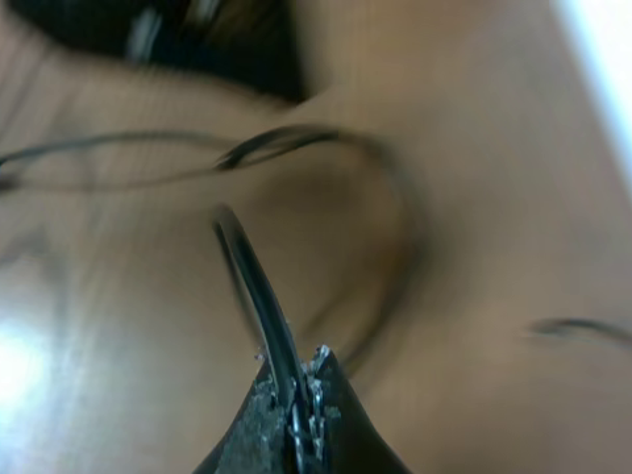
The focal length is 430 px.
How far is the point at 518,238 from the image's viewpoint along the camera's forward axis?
1.304 ft

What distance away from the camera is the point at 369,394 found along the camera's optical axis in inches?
11.64

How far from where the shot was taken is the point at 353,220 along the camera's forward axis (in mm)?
352

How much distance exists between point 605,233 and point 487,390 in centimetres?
22.4

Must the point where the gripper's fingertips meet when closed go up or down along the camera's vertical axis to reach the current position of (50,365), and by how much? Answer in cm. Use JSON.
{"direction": "down", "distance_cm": 4.2}

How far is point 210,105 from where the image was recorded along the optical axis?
35.9 centimetres

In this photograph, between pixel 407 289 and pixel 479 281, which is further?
pixel 479 281

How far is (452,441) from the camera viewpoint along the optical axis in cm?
29.9

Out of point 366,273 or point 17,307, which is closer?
point 17,307

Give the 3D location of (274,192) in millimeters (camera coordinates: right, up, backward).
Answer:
(-34, 35, -341)

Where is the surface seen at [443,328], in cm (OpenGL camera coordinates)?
(9.7, -7.0, -33.5)

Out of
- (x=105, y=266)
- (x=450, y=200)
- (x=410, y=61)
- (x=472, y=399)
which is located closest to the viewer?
(x=105, y=266)

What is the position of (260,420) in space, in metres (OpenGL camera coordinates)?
(-0.009, -0.028, -0.065)

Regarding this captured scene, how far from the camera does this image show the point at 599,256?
0.42m

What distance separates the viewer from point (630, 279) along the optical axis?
0.42 metres

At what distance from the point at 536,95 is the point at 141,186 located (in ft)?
1.46

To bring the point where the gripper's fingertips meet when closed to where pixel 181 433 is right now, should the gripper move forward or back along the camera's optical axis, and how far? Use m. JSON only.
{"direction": "forward", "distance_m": 0.156}

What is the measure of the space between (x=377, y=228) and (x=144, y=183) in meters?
0.19

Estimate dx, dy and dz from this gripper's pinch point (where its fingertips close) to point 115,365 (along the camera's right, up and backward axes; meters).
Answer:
(-0.118, -0.045, -0.161)

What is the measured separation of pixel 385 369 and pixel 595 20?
0.54 meters

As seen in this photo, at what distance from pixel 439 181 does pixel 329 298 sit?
6.44 inches

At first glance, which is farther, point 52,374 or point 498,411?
point 498,411

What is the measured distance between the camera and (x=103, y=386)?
9.81 inches

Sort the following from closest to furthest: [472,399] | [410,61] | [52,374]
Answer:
[52,374]
[472,399]
[410,61]

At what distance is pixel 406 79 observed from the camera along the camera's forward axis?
446 mm

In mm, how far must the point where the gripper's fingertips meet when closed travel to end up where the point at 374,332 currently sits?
229

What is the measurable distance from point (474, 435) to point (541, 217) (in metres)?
0.22
